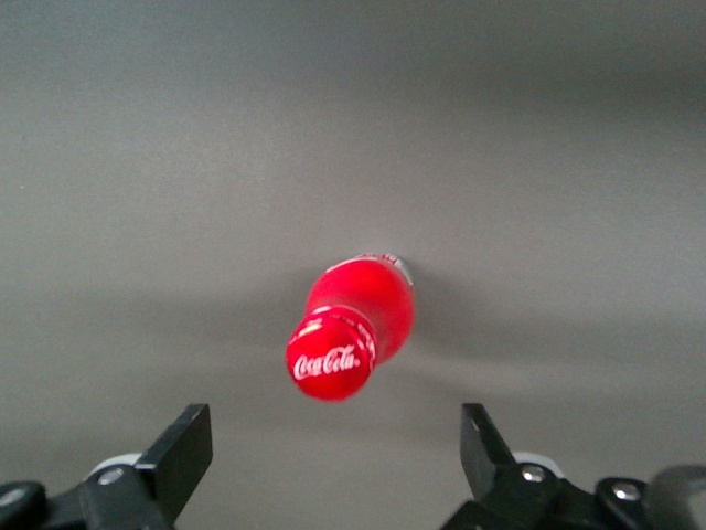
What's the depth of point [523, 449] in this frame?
30.5 cm.
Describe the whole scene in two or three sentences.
The camera looks down at a plain grey surface with a single red bottle on it, its cap marked with white Coca-Cola lettering. Faint shadows spread out on both sides of the bottle. Two black gripper fingers with metal screws reach in from the lower left and lower right corners.
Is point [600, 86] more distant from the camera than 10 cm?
Yes.
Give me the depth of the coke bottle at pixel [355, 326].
13.4 cm.
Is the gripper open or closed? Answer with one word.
Open
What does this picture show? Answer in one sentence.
A red Coca-Cola bottle stands on a plain grey surface, with black gripper fingers visible at the bottom of the view.
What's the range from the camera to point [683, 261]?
28.7 cm.
